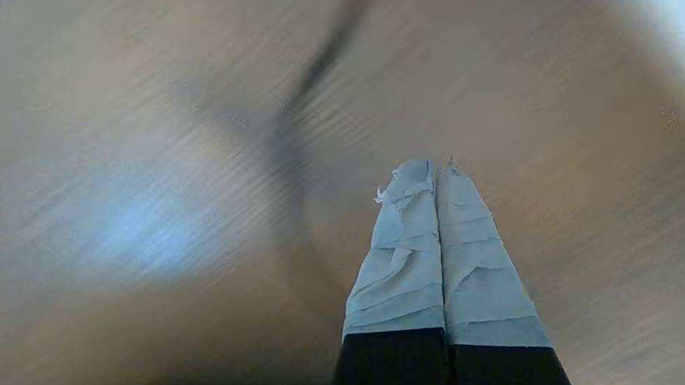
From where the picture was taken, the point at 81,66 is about 395 millimetres away.
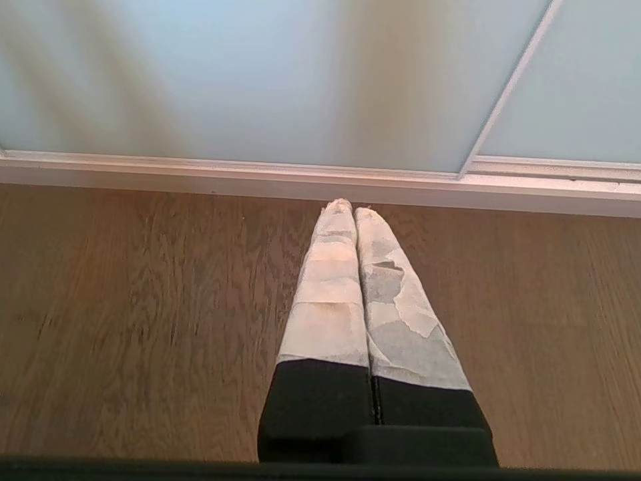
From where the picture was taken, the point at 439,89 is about 584 millimetres away.
